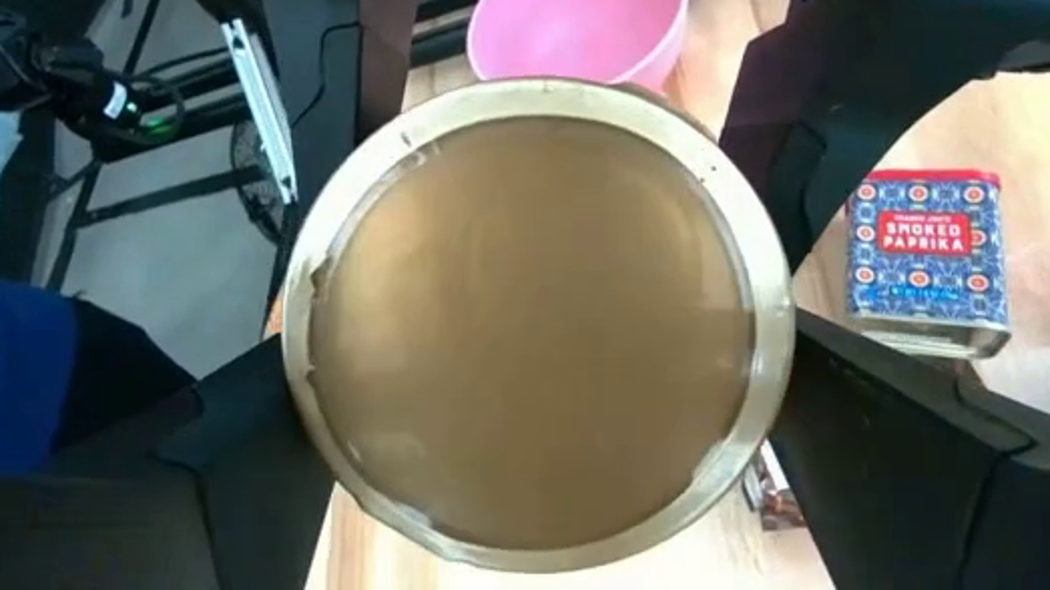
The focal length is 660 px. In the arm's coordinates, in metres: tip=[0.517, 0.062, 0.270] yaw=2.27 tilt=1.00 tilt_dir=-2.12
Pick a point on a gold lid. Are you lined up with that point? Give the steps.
Gold lid: at (539, 340)
Spot straight below the gripper: (567, 336)
Offset right in the image ≈ 0.007 m (measured in the arm's xy plane; from this camera angle, the point appears left of the landing spot)
Offset up in the image ≈ -0.014 m
Image right, in the arm's axes = (cos(yaw), sin(yaw)) = (cos(2.27), sin(2.27)) = (-0.644, 0.765)
Image up, in the arm's axes = (-sin(yaw), cos(yaw)) = (-0.765, -0.644)
Move = offset right · image right + offset up · image up = 0.007 · (-0.644, 0.765) + (-0.014) · (-0.765, -0.644) = (0.006, 0.014) m
Goal = tip + move = (0.517, 0.062) + (0.006, 0.014) = (0.523, 0.076) m
Length of the move = √(0.006² + 0.014²) = 0.015 m
Lined up (within 0.02 m)? 0.015 < 0.02, so yes
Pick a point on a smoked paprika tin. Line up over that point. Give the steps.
Smoked paprika tin: at (930, 261)
Spot straight below the gripper: (567, 336)
Offset right in the image ≈ 0.098 m
Offset up in the image ≈ 0.104 m
Image right, in the arm's axes = (cos(yaw), sin(yaw)) = (cos(2.27), sin(2.27)) = (-0.644, 0.765)
Image up, in the arm's axes = (-sin(yaw), cos(yaw)) = (-0.765, -0.644)
Move = offset right · image right + offset up · image up = 0.098 · (-0.644, 0.765) + 0.104 · (-0.765, -0.644) = (-0.143, 0.008) m
Goal = tip + move = (0.517, 0.062) + (-0.143, 0.008) = (0.374, 0.070) m
Length of the move = √((-0.143)² + 0.008²) = 0.143 m
Lined up before the move (within 0.02 m)? 0.143 ≥ 0.02, so no
